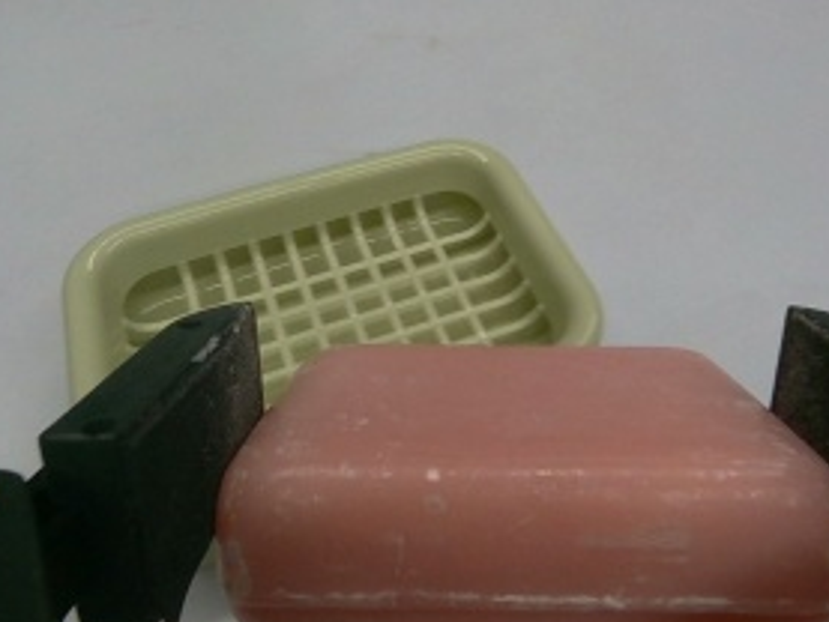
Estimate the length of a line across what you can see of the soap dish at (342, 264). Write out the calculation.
Real size ~ 12.1 cm
Opposite edges: (68, 323), (557, 235)
Apparent size = sqrt((557 - 68)**2 + (323 - 235)**2) = 497 px
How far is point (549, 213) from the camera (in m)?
0.219
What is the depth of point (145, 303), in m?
0.174
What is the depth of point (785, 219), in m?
0.220
